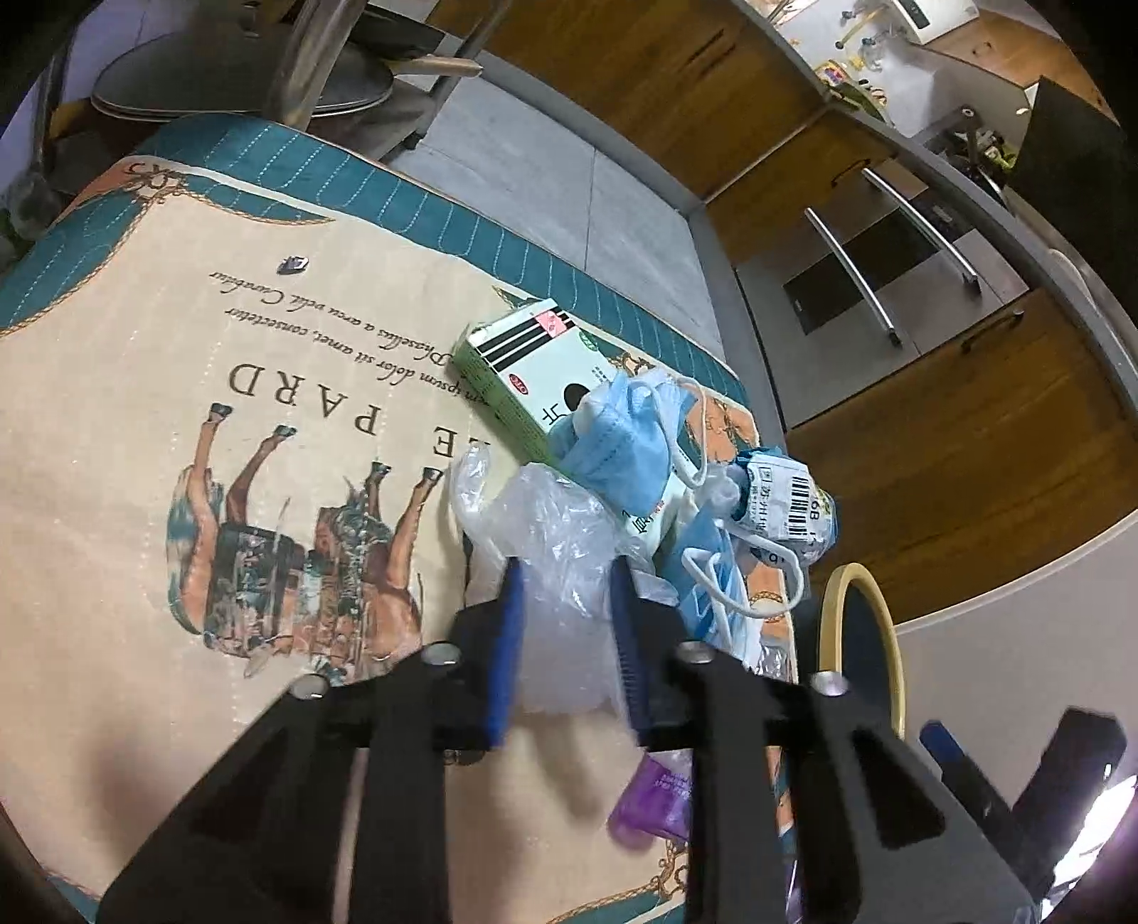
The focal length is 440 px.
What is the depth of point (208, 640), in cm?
8.7
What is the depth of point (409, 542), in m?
0.143
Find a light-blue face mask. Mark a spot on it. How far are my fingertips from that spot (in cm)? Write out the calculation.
Where the fingertips would meet: pixel (562, 581), depth: about 13.1 cm
Light-blue face mask: pixel (618, 447), depth: about 15.9 cm
Forward = object depth - fingertip depth = 15.9 - 13.1 = 2.8 cm
Right of the fingertips: about 2.0 cm
Down from the fingertips: about -4.2 cm
Distance = sqrt(forward^2 + right^2 + down^2) = sqrt(2.8^2 + 2.0^2 + (-4.2)^2) = 5.4 cm
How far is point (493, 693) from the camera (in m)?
0.070
